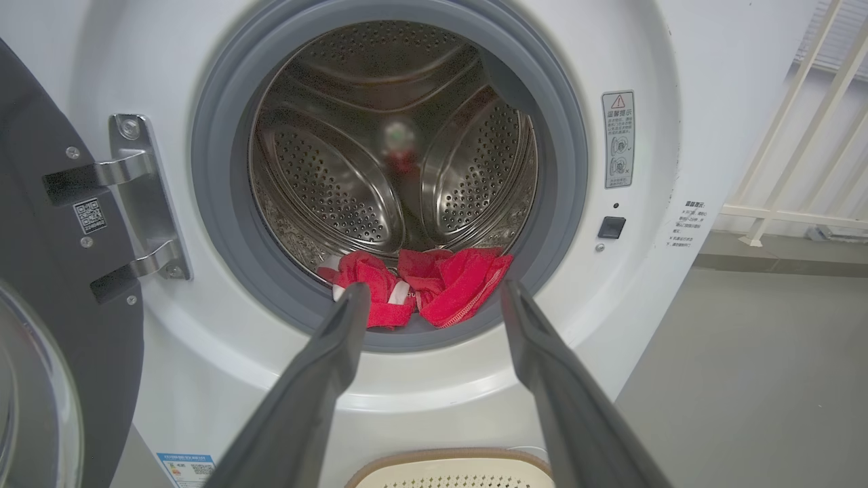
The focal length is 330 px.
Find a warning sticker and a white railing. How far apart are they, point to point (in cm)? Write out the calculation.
Warning sticker: at (619, 112), depth ~ 26.5 cm
White railing: at (770, 212), depth ~ 124.0 cm
Difference in the image plane ~ 117.0 cm
Depth difference = 124.0 - 26.5 = 97.5 cm
Total distance = sqrt(difference in the image plane**2 + depth difference**2) = sqrt(117.0**2 + 97.5**2) = 152.3 cm
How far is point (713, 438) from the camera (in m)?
0.663
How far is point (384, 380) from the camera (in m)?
0.392
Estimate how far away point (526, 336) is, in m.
0.081
